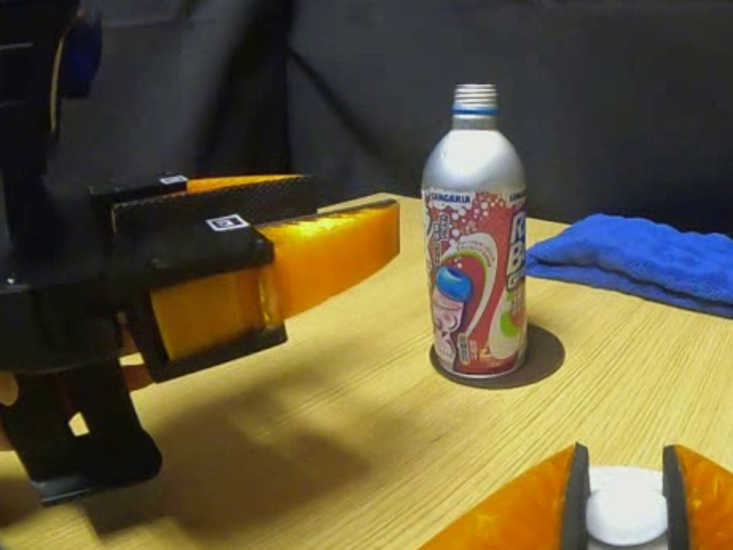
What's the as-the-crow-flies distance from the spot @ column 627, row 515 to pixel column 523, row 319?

roughly 20.8 centimetres

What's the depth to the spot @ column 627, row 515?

Somewhere near 10.5 centimetres.

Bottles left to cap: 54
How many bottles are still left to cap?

There are 54 bottles left to cap.

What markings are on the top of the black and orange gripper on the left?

It has small black-and-white square tags on it.

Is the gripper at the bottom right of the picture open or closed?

Closed on a white object

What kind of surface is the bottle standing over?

A light wood-grain tabletop

